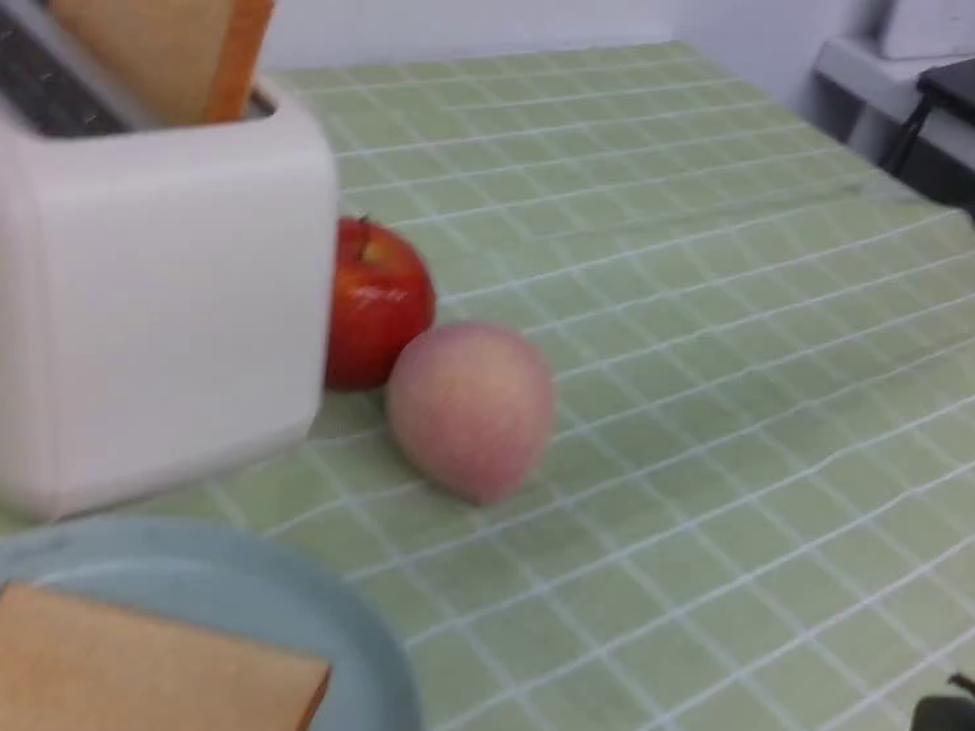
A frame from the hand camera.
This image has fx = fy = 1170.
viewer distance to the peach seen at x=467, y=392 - 49.6 centimetres
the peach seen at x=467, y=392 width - 7.5 centimetres
